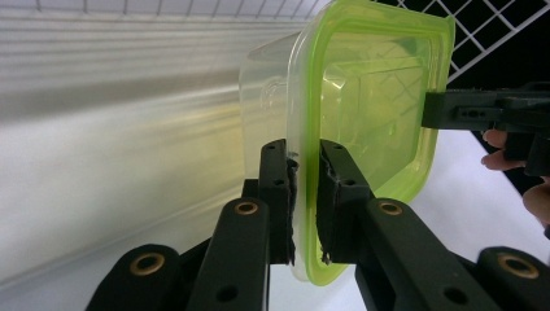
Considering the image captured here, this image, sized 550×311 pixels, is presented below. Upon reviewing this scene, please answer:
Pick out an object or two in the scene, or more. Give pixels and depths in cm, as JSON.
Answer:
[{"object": "container", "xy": [369, 97], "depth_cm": 18.4}]

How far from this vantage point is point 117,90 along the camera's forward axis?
7.11 inches

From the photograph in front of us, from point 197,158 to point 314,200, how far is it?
110mm

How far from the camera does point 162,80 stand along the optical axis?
20.0cm

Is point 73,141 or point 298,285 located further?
point 298,285

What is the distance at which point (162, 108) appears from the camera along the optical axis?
0.190m

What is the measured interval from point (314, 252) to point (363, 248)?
0.036 m

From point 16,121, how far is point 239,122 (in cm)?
12.8

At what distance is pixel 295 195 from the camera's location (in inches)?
3.69

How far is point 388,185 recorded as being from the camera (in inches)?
8.07

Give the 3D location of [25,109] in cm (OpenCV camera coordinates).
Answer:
(-13.4, -2.5, 15.0)

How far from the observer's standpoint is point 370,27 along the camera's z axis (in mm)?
130

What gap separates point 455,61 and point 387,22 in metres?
0.191

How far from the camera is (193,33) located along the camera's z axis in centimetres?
23.7

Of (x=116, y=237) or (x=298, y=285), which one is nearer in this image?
(x=116, y=237)

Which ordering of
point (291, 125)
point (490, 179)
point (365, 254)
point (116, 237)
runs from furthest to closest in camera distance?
point (490, 179) → point (116, 237) → point (291, 125) → point (365, 254)

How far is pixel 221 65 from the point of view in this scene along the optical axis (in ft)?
0.766

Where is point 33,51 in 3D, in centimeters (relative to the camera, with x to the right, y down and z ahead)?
(-14.4, -6.2, 16.7)
